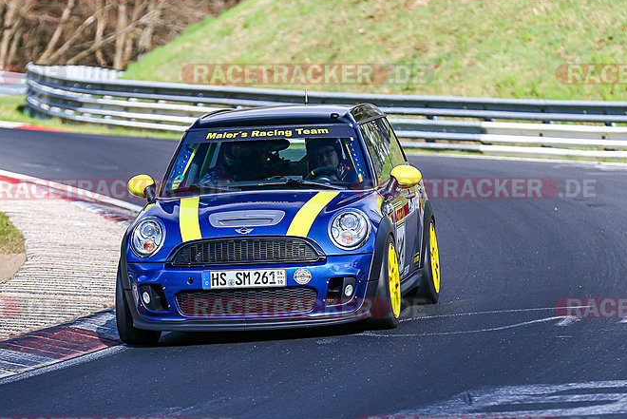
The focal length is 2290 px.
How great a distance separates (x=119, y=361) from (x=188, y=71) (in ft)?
175

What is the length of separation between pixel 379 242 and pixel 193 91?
3435 cm

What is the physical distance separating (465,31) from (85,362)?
47535 mm

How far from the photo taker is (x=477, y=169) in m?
36.6

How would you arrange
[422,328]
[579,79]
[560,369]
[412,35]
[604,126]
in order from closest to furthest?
[560,369]
[422,328]
[604,126]
[579,79]
[412,35]

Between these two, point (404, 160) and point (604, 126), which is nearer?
point (404, 160)

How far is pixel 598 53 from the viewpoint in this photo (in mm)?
54288

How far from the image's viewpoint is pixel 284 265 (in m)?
14.7

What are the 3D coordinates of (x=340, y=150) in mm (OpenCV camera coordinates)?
(199, -433, 16877)

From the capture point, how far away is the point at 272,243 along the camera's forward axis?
48.5ft

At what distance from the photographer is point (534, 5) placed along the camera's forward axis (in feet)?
203

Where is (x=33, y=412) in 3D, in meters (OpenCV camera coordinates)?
(-1.47, 1.07, 12.02)

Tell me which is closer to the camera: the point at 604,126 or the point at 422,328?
the point at 422,328

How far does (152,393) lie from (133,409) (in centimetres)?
70

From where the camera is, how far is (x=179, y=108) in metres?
49.2

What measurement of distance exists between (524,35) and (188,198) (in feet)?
141

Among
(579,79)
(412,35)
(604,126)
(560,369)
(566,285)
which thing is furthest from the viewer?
(412,35)

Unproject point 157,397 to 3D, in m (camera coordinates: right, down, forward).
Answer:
(-0.85, 1.02, 12.46)

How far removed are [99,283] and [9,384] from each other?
6.40m

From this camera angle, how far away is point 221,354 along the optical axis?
1464 centimetres

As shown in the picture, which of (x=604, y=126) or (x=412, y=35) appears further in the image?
(x=412, y=35)

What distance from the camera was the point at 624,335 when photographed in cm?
1456

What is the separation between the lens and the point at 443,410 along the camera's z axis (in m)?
11.3
